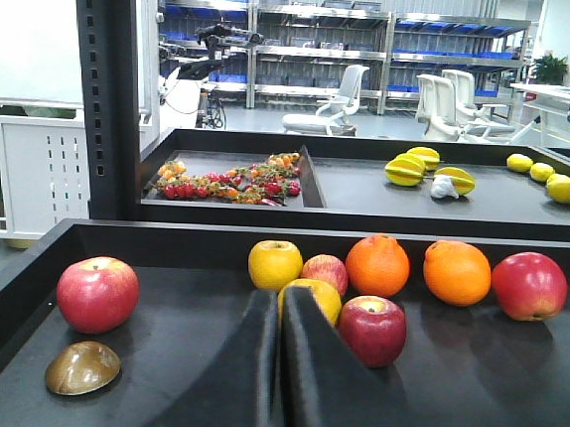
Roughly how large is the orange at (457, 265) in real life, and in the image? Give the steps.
Actual size ≈ 9.0 cm
Opposite edges: (457, 241), (457, 305)
Apparent size = 305 - 241 = 64 px
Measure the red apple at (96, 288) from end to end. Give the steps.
Actual size ≈ 8.8 cm
Opposite edges: (87, 259), (110, 328)
Apparent size = sqrt((110 - 87)^2 + (328 - 259)^2) = 73 px
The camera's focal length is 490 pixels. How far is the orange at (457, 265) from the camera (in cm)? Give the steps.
Depth = focal length * actual size / apparent size = 490 * 9.0 / 64 = 68.9 cm
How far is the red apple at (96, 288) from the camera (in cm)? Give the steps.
Depth = focal length * actual size / apparent size = 490 * 8.8 / 73 = 59.1 cm
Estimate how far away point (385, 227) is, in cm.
87.9
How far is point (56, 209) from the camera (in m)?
1.474
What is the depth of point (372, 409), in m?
0.071
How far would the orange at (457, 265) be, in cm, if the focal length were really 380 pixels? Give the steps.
Depth = focal length * actual size / apparent size = 380 * 9.0 / 64 = 53.4 cm
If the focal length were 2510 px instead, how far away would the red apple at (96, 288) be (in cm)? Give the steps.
Depth = focal length * actual size / apparent size = 2510 * 8.8 / 73 = 302.6 cm
